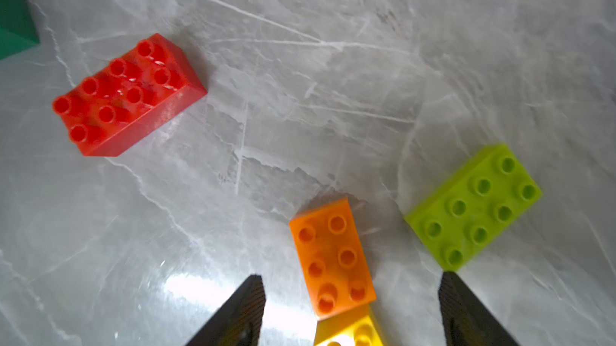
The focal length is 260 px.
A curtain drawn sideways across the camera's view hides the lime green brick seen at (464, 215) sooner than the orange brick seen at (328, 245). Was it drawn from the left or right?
right
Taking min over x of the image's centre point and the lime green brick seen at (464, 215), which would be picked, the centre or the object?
the centre
